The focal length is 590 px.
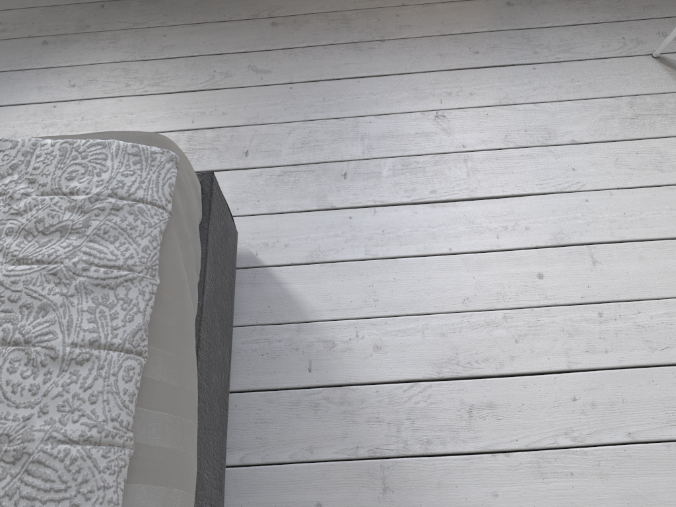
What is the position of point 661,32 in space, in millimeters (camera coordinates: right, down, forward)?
(1085, -733, 1962)

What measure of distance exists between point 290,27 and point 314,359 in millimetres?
1252

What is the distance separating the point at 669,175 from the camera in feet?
5.48

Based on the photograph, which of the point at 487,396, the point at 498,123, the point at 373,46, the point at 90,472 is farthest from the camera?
the point at 373,46

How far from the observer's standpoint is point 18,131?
6.32 ft

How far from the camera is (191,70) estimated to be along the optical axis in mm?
2020

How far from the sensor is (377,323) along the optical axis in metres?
1.50

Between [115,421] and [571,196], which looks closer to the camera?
[115,421]

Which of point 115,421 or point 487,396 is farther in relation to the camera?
point 487,396

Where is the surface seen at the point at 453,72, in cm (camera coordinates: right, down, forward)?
(38, -59, 193)

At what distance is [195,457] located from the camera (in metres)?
0.97

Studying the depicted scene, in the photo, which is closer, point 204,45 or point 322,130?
point 322,130

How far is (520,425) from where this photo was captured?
4.44ft

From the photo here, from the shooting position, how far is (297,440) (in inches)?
53.8

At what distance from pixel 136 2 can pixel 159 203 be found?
4.99 feet

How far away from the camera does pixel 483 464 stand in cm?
132

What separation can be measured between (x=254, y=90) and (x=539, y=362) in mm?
1231

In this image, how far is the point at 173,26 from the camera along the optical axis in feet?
7.03

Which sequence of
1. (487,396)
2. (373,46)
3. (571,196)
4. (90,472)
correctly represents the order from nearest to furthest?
(90,472), (487,396), (571,196), (373,46)

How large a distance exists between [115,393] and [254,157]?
42.0 inches

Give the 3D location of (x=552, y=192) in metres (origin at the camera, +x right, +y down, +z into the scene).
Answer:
(0.61, -0.17, 1.67)

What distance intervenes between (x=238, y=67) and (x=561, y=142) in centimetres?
109

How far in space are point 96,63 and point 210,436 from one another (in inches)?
58.3
